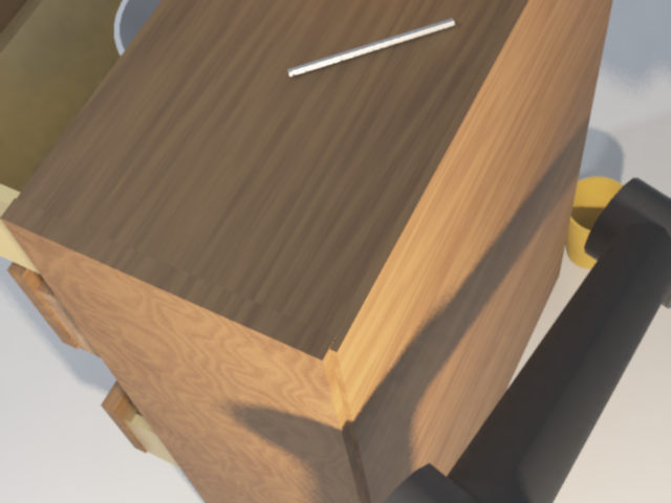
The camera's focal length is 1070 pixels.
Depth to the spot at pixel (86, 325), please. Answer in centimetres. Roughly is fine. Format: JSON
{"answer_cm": 56}
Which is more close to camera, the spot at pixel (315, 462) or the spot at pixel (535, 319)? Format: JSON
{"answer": "spot at pixel (315, 462)"}
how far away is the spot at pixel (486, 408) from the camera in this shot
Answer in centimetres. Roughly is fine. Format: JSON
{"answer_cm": 96}
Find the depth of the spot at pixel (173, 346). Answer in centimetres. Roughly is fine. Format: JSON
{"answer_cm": 51}
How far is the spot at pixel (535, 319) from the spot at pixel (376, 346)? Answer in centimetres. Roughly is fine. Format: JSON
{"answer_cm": 59}
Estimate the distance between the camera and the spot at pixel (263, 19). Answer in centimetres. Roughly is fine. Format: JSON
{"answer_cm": 52}
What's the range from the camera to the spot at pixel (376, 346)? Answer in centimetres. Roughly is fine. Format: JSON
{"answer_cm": 49}
